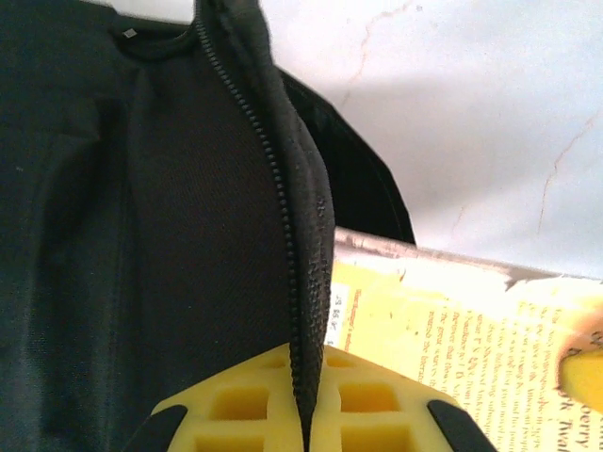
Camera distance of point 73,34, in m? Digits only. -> 0.287
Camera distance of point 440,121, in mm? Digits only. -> 379
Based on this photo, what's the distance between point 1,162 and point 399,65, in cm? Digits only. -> 34.7
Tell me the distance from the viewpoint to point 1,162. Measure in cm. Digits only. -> 25.6
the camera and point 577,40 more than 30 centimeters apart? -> Yes.
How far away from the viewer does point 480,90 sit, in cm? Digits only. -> 39.6
